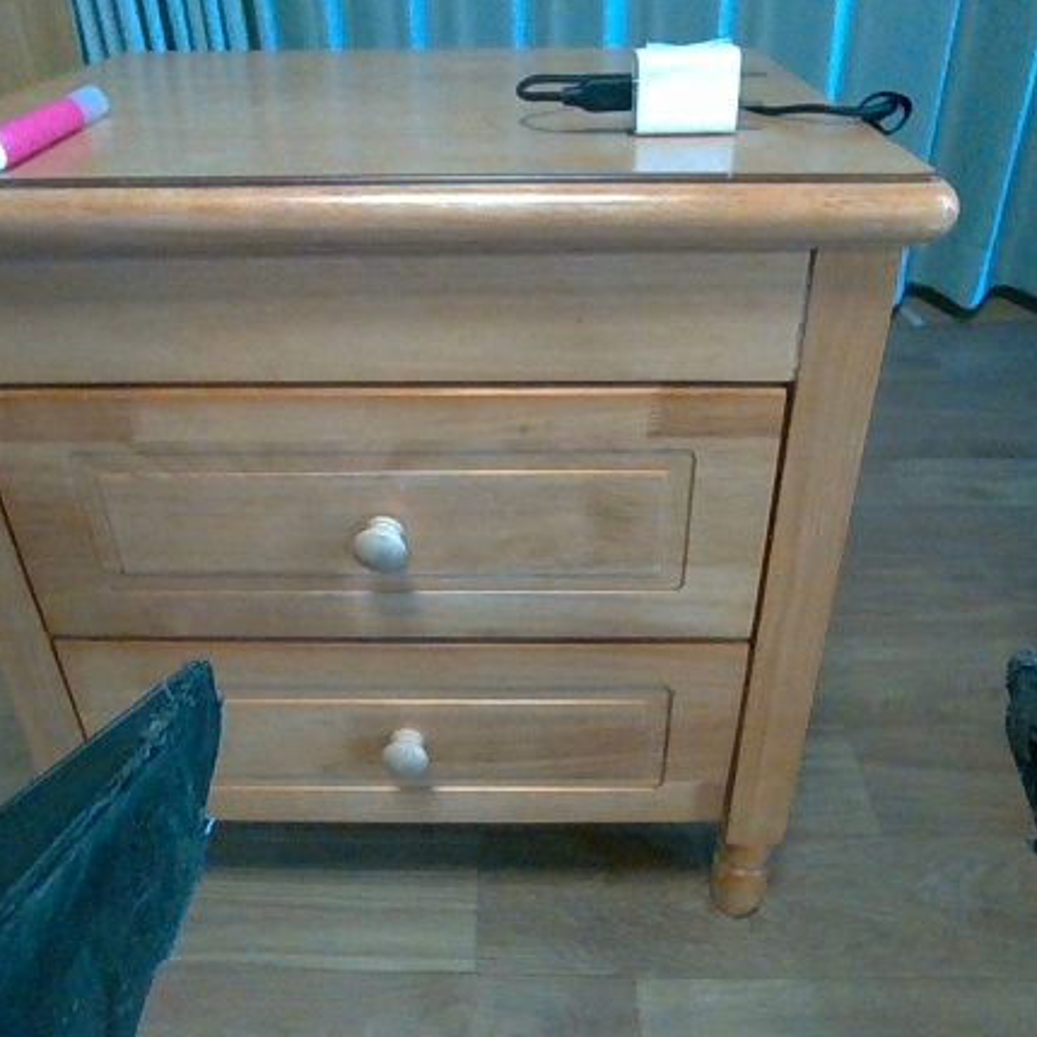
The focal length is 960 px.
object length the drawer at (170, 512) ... 37 cm
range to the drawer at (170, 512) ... 47 cm
